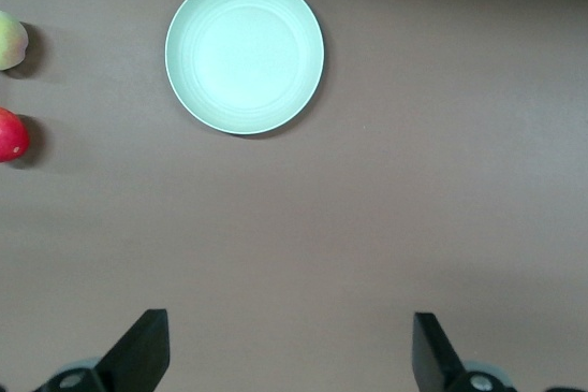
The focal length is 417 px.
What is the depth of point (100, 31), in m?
0.615
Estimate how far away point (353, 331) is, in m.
0.629
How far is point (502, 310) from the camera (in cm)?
62.2
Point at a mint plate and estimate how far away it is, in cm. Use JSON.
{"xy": [245, 55], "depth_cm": 60.8}
